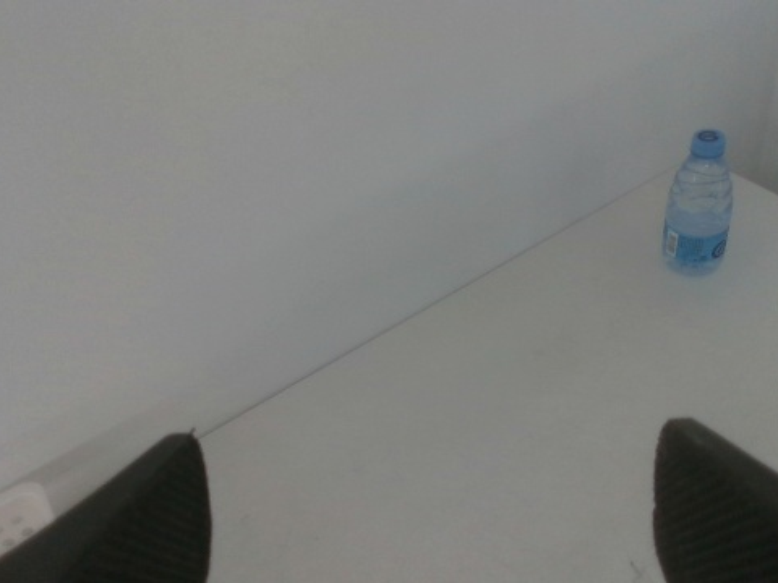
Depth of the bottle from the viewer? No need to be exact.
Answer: Approx. 29 in.
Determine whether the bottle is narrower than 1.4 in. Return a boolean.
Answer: False
